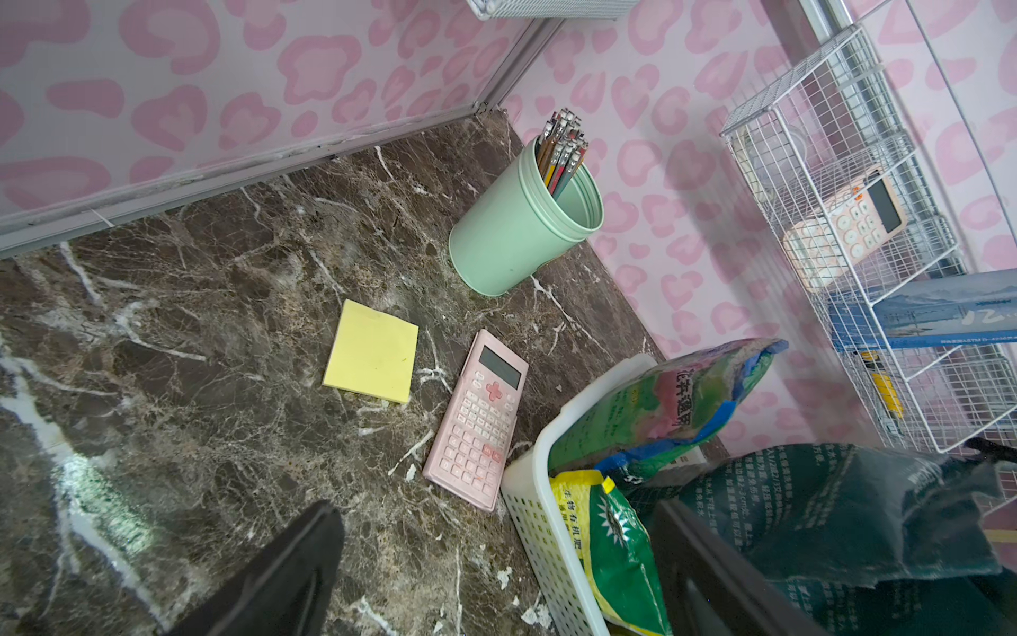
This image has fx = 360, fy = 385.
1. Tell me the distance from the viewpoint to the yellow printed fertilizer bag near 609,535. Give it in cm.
It's roughly 27.4 centimeters from the lens.
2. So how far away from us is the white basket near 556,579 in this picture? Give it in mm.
It's 314 millimeters away.
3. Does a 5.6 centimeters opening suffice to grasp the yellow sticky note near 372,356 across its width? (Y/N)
N
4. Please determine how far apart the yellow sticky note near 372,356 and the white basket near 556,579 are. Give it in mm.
They're about 248 millimeters apart.
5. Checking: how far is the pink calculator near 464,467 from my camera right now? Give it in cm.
Approximately 33.8 centimeters.
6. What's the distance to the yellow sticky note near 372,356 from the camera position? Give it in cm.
Close to 32.8 centimeters.
